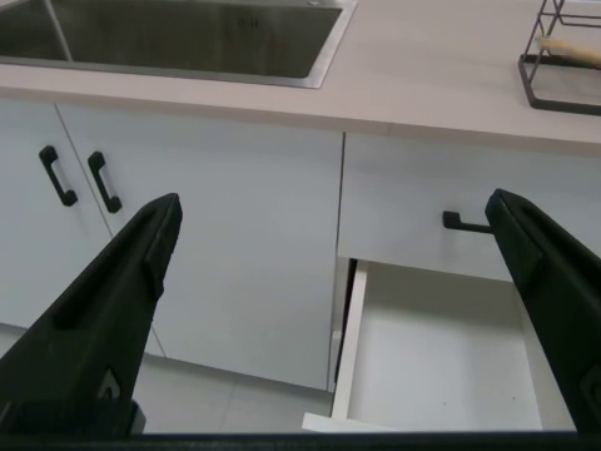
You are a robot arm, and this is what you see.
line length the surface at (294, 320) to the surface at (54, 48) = 79.9 cm.
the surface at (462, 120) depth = 45.2 cm.
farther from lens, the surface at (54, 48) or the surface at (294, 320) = The surface at (54, 48).
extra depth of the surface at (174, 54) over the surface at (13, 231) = 16.7 cm.
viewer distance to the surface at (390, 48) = 64.1 cm.
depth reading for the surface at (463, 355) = 69.0 cm.
